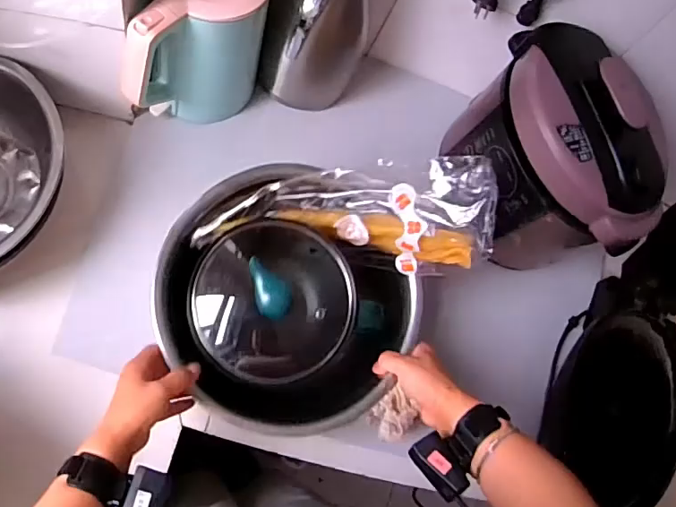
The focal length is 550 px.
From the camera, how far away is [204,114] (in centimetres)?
71.8

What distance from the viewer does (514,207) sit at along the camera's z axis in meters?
0.617

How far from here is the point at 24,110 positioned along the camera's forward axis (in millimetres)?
652

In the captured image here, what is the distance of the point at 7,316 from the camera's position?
2.125ft

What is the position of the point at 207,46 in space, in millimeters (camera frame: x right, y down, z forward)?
(-136, -233, 575)

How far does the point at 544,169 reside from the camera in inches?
22.08

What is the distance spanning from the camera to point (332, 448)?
0.714 m

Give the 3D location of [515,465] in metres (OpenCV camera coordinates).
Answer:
(0.176, 0.186, 0.465)

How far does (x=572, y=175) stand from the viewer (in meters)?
0.549

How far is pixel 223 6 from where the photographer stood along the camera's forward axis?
0.536m

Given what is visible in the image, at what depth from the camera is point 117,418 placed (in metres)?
0.451

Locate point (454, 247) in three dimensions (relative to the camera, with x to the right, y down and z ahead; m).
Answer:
(0.127, -0.006, 0.582)

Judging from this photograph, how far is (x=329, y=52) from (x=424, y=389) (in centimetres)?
41.6
